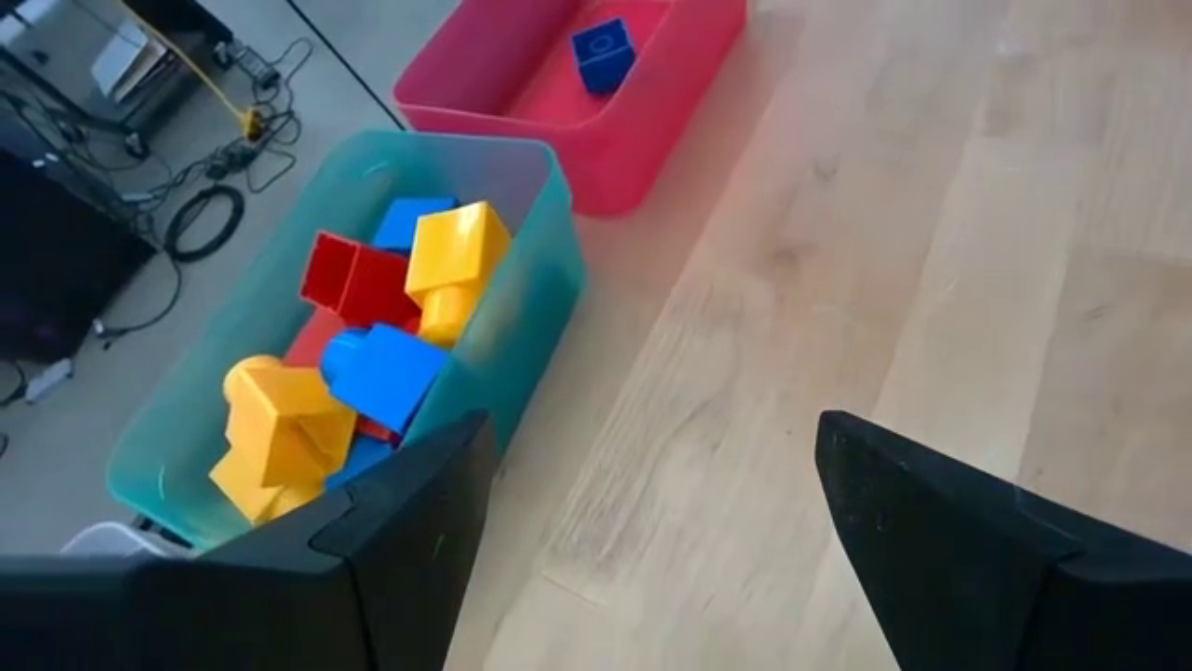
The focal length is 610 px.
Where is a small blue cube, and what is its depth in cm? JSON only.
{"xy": [602, 45], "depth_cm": 34.5}
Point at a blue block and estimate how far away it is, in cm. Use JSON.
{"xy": [382, 381], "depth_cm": 20.7}
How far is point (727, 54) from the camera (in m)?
0.334
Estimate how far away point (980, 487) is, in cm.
7.3
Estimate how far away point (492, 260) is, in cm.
23.2
